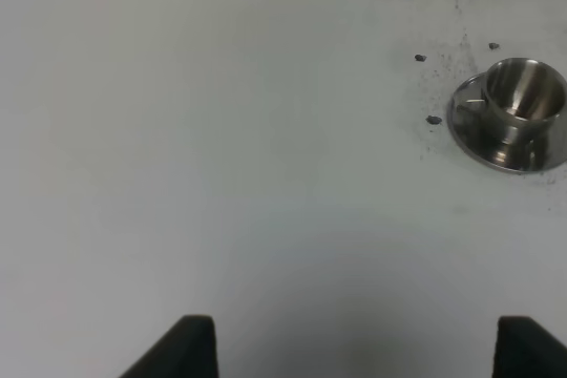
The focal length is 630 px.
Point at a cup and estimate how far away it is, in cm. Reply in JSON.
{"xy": [526, 95], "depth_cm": 45.0}
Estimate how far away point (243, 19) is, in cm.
51.6
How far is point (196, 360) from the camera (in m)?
0.105
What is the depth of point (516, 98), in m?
0.452
